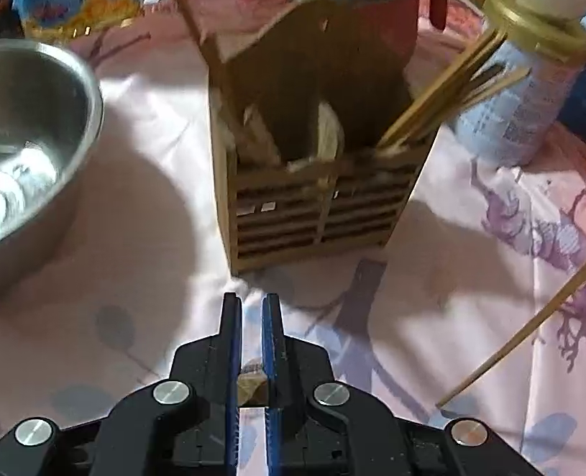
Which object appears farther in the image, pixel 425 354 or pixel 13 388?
pixel 425 354

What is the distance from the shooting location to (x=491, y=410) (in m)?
0.307

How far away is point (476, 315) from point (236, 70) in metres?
0.275

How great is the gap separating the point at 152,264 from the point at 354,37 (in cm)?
23.4

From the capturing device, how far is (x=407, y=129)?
0.280m

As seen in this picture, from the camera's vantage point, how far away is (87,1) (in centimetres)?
42.4

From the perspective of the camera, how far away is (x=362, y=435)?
0.234 ft

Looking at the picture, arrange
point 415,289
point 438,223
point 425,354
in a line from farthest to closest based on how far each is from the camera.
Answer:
point 438,223
point 415,289
point 425,354

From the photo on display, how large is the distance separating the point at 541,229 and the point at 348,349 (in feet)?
0.845

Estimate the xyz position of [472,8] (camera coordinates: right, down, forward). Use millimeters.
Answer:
(349, -421, 705)

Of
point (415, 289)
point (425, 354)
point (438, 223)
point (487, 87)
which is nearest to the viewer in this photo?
point (487, 87)

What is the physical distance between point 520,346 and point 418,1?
1.220ft

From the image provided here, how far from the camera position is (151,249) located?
356mm

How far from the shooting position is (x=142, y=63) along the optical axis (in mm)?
495

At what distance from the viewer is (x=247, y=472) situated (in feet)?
0.878

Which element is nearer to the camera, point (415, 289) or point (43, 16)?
point (415, 289)

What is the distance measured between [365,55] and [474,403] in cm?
27.2

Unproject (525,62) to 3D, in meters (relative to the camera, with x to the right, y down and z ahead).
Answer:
(0.234, -0.165, 0.369)

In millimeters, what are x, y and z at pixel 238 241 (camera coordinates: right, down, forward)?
(-39, 2, 314)

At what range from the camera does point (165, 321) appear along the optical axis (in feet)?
1.057

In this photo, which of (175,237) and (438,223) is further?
(438,223)

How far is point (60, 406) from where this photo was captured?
0.270 m
